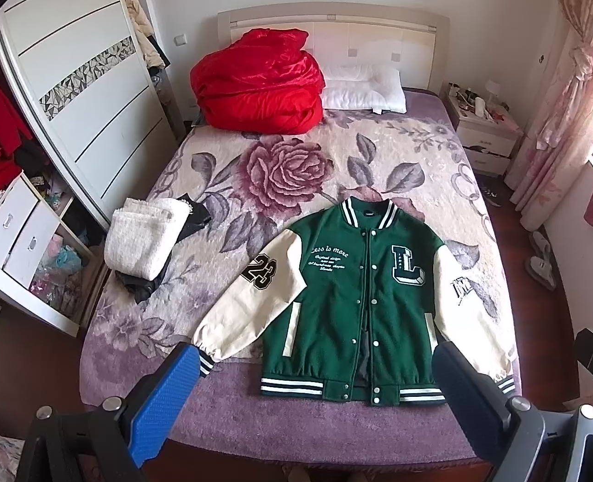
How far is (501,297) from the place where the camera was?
0.765 meters

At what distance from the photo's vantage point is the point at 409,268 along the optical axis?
0.837 m

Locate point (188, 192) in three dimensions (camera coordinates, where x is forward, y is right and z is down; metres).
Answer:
(1.127, -0.455, -0.208)

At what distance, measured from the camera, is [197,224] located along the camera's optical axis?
3.264 feet

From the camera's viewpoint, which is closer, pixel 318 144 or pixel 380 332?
pixel 380 332

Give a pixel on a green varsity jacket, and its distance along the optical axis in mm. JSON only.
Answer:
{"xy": [358, 298], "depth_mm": 804}

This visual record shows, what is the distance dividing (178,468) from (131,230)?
3.661ft

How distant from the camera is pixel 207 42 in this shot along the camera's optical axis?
1664 millimetres

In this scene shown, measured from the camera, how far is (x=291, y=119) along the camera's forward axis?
1224mm

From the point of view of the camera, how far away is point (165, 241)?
897mm

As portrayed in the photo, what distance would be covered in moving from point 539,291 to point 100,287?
2.818 m

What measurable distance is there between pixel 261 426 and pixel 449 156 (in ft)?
4.219

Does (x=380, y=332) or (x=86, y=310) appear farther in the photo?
(x=86, y=310)

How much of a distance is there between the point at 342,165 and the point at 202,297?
733mm

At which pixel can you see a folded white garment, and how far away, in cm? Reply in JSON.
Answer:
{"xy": [146, 238], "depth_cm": 89.5}

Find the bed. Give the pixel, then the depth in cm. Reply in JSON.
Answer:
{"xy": [265, 417], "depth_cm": 64.4}

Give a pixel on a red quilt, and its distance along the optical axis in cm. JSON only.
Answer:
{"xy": [257, 82], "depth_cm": 117.9}

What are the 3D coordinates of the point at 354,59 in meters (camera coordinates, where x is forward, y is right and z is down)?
(1.481, 0.336, -1.134)

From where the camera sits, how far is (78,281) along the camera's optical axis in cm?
148.0

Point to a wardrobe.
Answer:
(78,86)

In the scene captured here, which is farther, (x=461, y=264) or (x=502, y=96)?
(x=502, y=96)

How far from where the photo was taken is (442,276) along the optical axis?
786mm
